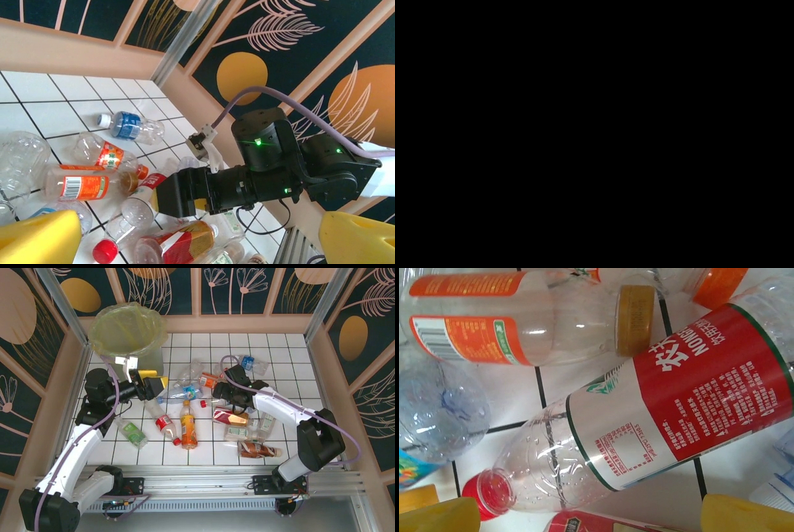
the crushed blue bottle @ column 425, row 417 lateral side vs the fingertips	Left
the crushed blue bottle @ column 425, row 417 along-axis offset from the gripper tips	8 cm
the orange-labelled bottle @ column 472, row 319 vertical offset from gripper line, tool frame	Up 5 cm
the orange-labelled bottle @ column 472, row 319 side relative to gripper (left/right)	Left
